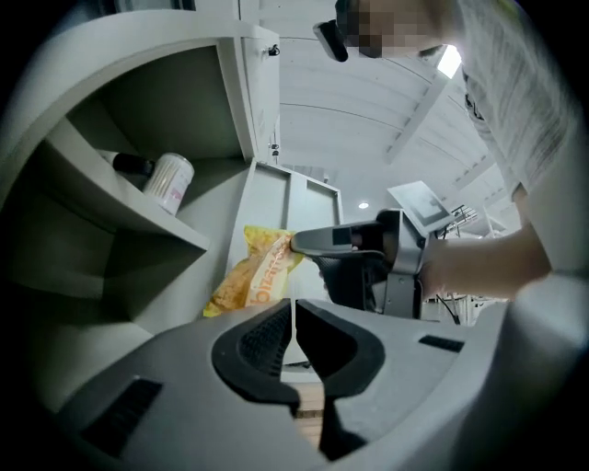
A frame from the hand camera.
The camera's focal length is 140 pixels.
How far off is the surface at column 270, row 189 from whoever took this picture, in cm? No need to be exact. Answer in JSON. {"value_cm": 31}
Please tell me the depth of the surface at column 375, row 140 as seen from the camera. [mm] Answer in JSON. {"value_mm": 1525}
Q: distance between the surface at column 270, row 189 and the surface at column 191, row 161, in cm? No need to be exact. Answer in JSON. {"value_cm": 26}
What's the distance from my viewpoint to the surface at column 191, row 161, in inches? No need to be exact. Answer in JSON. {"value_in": 13}
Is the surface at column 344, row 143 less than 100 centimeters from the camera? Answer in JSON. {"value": false}
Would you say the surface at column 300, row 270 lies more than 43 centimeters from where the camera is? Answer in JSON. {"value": false}
